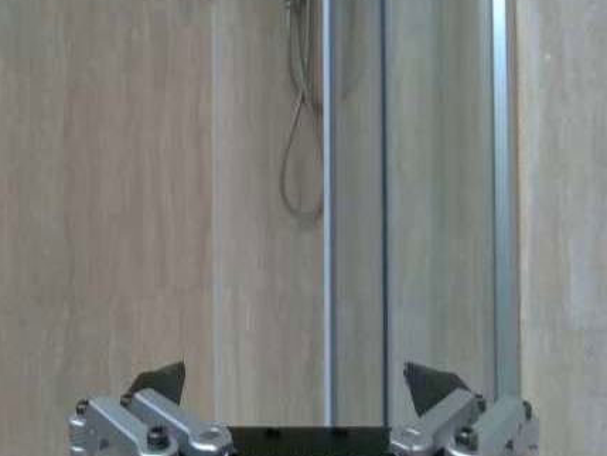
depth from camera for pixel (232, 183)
51.7in.
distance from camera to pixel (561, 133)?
30.4in.
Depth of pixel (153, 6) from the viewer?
48.8in.
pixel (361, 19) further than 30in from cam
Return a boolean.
False
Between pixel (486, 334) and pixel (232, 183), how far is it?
29.3in.
